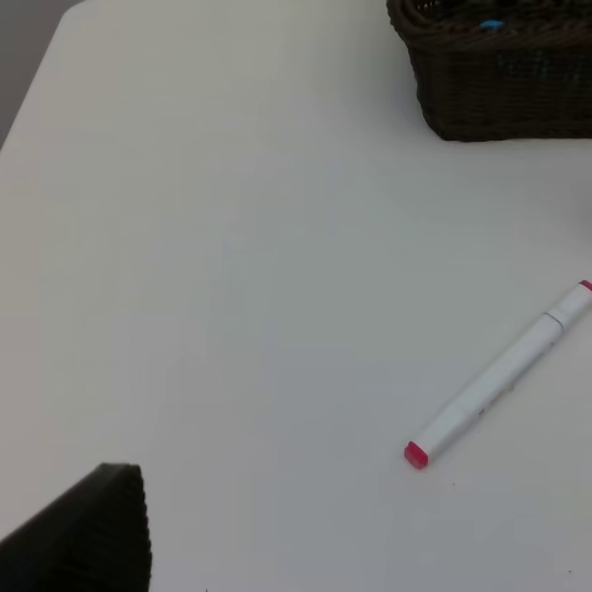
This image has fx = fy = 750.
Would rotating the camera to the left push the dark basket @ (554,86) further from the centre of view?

yes

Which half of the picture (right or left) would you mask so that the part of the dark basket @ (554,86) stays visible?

left

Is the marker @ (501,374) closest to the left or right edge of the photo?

right

